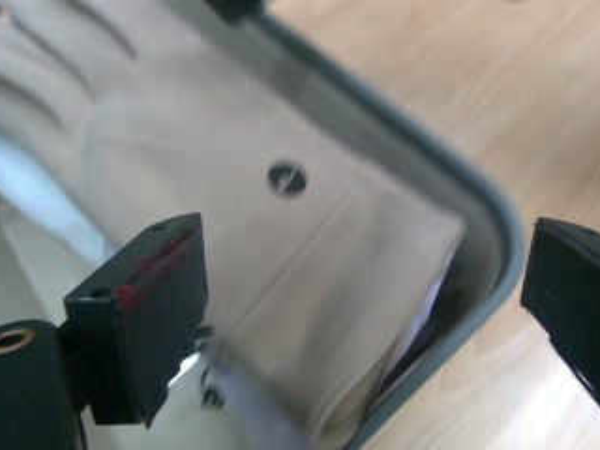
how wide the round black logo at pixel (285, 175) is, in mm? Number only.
14
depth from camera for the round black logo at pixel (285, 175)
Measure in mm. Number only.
148
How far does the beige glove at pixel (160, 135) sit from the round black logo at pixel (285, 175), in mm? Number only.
47
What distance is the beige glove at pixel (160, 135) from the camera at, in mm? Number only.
147
